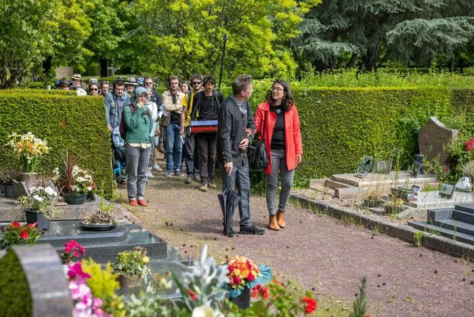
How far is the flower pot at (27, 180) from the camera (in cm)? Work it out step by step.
Endpoints: (19, 177), (37, 177)
Real span ≈ 25.1 cm
Apparent span = 37 − 19 = 18 px
Focal length ≈ 680 px
Depth = focal length × real span / apparent span = 680 × 25.1 / 18 = 948.2 cm
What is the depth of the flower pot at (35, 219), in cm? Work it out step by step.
Endpoints: (24, 212), (49, 224)
Real span ≈ 31.0 cm
Apparent span = √((49 − 24)² + (224 − 212)²) = 28 px
Depth = focal length × real span / apparent span = 680 × 31.0 / 28 = 752.9 cm
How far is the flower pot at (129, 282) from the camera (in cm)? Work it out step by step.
Endpoints: (118, 280), (141, 281)
Real span ≈ 18.9 cm
Apparent span = √((141 − 118)² + (281 − 280)²) = 23 px
Depth = focal length × real span / apparent span = 680 × 18.9 / 23 = 558.8 cm
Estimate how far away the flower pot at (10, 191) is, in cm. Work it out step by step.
Endpoints: (9, 184), (9, 198)
Real span ≈ 17.9 cm
Apparent span = 198 − 184 = 14 px
Depth = focal length × real span / apparent span = 680 × 17.9 / 14 = 869.4 cm
